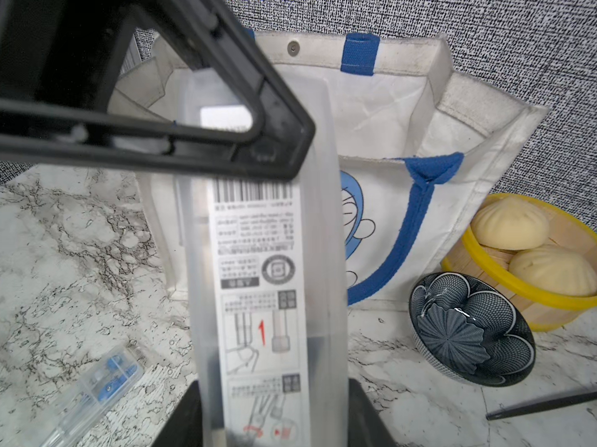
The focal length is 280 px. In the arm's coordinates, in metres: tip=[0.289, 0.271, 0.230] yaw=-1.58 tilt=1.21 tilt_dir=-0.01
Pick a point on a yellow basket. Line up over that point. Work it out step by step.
Yellow basket: at (538, 297)
Going straight down, the gripper lands at: (273, 401)
Gap right in the picture ≈ 0.287 m
Gap up in the picture ≈ 0.138 m
Picture right, in the arm's axes = (cos(yaw), sin(yaw)) = (cos(-1.58), sin(-1.58)) = (-0.009, -1.000)
Picture up, in the arm's axes = (-sin(yaw), cos(yaw)) = (1.000, -0.009)
Move = gap right × picture right + gap up × picture up = 0.287 × (-0.009, -1.000) + 0.138 × (1.000, -0.009) = (0.135, -0.288) m
Goal = tip + move = (0.289, 0.271) + (0.135, -0.288) = (0.424, -0.017) m
Length of the move = √(0.135² + (-0.288)²) = 0.318 m
Lined up before the move (within 0.02 m)? 0.318 ≥ 0.02, so no
